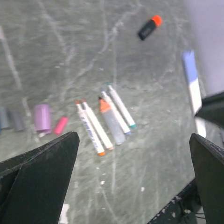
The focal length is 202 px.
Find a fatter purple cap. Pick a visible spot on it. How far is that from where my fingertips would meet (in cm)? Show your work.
Where the fingertips would meet: pixel (133, 137), depth ≈ 14.9 cm
Fatter purple cap: pixel (42, 117), depth ≈ 30.5 cm
Forward = object depth − fingertip depth = 30.5 − 14.9 = 15.6 cm
Right of the fingertips ≈ -14.5 cm
Down from the fingertips ≈ -1.1 cm
Straight-line distance = √(forward² + right² + down²) = √(15.6² + (-14.5)² + (-1.1)²) = 21.3 cm
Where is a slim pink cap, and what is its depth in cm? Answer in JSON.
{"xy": [60, 125], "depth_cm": 33.2}
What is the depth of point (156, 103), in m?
0.525
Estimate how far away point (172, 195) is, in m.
0.510
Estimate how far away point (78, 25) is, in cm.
39.8
